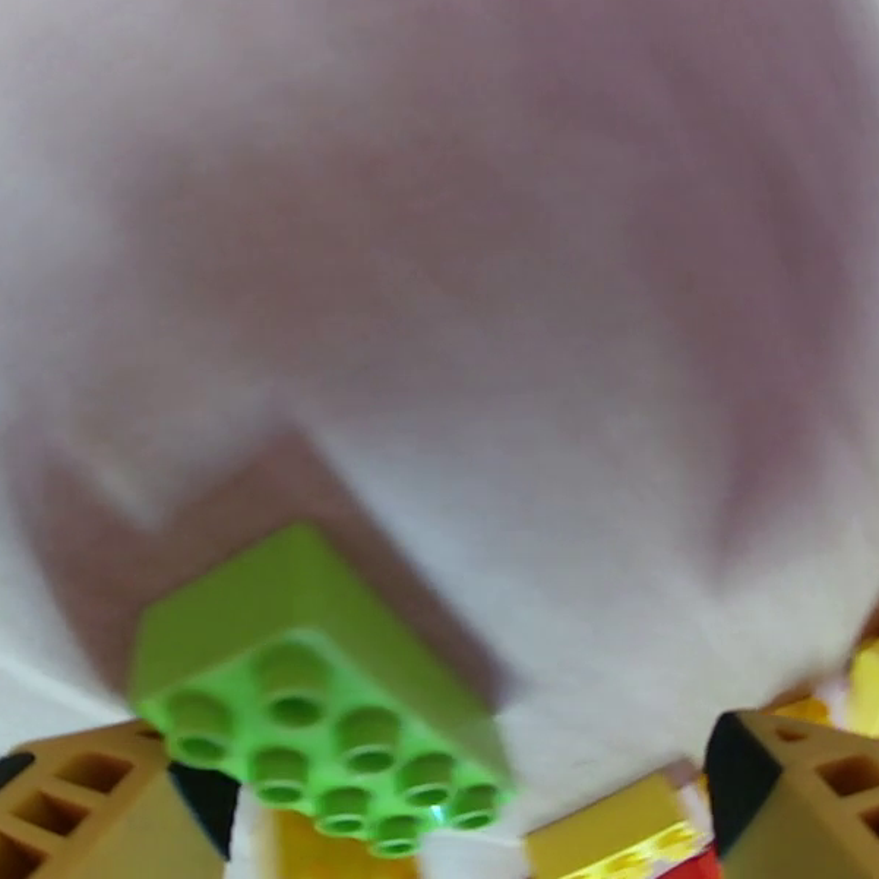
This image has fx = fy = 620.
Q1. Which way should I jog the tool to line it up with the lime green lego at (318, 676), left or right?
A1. It's left for the lime green lego at (318, 676).

